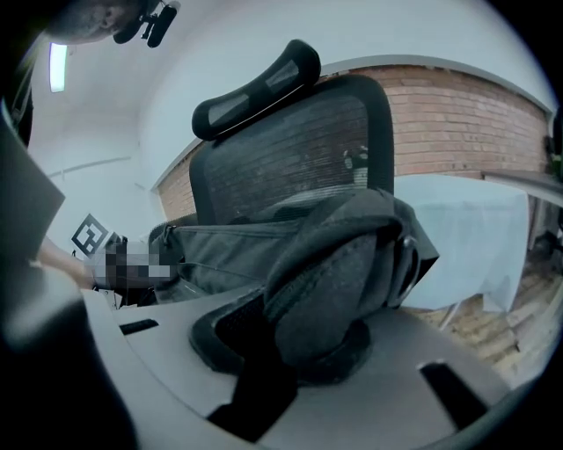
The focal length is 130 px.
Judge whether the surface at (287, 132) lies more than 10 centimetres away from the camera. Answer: Yes
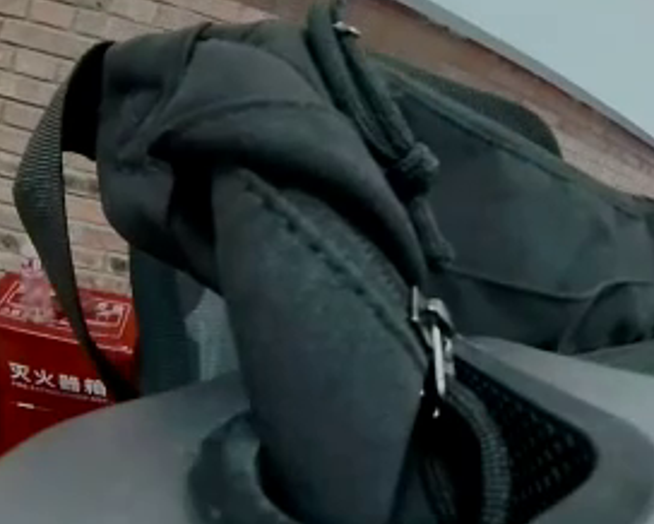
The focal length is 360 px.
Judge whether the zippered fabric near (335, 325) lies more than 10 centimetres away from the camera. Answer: No
